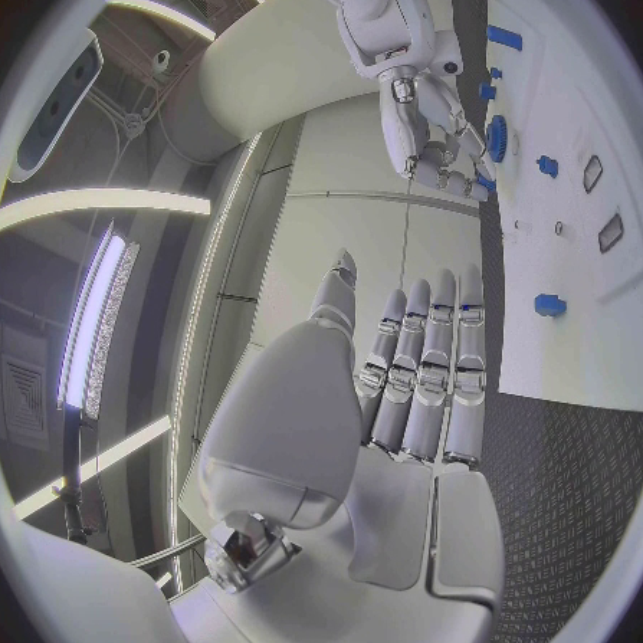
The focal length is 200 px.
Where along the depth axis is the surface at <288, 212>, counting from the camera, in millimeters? Close to 1454 mm.
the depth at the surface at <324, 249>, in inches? The depth is 49.8 in.
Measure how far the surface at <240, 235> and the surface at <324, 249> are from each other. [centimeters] Just about 147.9 cm.
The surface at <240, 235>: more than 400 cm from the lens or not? no
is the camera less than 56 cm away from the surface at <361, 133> no
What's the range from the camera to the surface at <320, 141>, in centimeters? Roughly 143.0 cm from the viewpoint.
